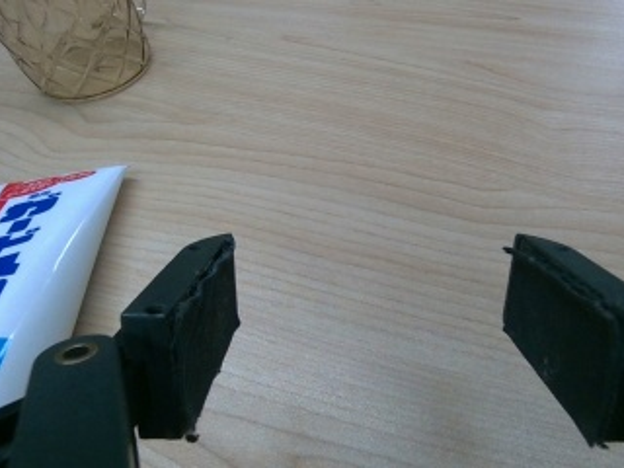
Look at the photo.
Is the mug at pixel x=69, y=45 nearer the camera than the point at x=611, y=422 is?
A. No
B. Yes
A

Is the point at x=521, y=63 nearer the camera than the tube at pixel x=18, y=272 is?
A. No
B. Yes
A

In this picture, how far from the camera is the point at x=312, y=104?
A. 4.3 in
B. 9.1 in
B

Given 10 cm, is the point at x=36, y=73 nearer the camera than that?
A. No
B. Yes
A

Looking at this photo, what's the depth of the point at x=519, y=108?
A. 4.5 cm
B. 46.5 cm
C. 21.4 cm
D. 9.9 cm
C

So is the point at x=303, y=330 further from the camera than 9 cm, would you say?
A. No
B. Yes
B

